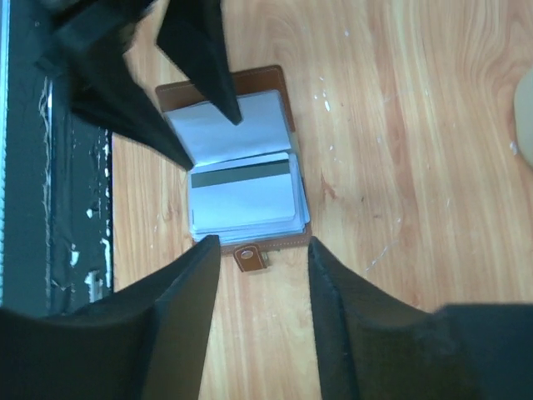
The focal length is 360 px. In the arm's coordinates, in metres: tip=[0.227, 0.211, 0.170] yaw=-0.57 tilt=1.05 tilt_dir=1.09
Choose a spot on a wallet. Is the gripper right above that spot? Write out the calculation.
Wallet: at (247, 200)
Where the gripper would land: (296, 253)
Gap right in the picture ~ -0.038 m
Gap up in the picture ~ 0.043 m
Picture right, in the arm's axes = (cos(yaw), sin(yaw)) = (cos(-0.57), sin(-0.57)) = (0.842, -0.540)
Picture up, in the arm's axes = (-sin(yaw), cos(yaw)) = (0.540, 0.842)
Move = gap right * picture right + gap up * picture up = -0.038 * (0.842, -0.540) + 0.043 * (0.540, 0.842) = (-0.009, 0.057) m
New position = tip + move = (0.227, 0.211) + (-0.009, 0.057) = (0.218, 0.268) m
Distance to move = sqrt((-0.009)**2 + 0.057**2) = 0.058 m
Lined up (within 0.02 m)? 0.058 >= 0.02, so no
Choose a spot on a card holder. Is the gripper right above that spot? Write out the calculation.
Card holder: at (178, 95)
Where the gripper would land: (296, 253)
Gap right in the picture ~ -0.091 m
Gap up in the picture ~ 0.127 m
Picture right, in the arm's axes = (cos(yaw), sin(yaw)) = (cos(-0.57), sin(-0.57)) = (0.842, -0.540)
Picture up, in the arm's axes = (-sin(yaw), cos(yaw)) = (0.540, 0.842)
Move = gap right * picture right + gap up * picture up = -0.091 * (0.842, -0.540) + 0.127 * (0.540, 0.842) = (-0.008, 0.156) m
New position = tip + move = (0.227, 0.211) + (-0.008, 0.156) = (0.219, 0.367) m
Distance to move = sqrt((-0.008)**2 + 0.156**2) = 0.156 m
Lined up (within 0.02 m)? 0.156 >= 0.02, so no
